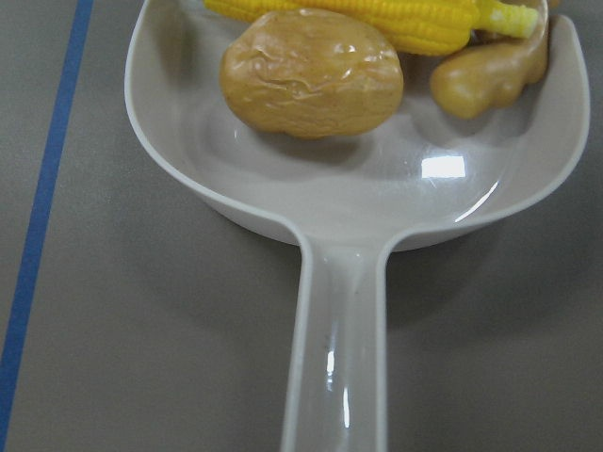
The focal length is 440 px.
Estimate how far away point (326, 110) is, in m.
0.206
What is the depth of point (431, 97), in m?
0.252
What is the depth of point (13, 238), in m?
0.230
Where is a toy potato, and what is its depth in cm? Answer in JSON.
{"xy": [311, 72], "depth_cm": 19.8}
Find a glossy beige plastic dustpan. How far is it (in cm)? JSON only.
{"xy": [339, 312], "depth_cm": 17.5}
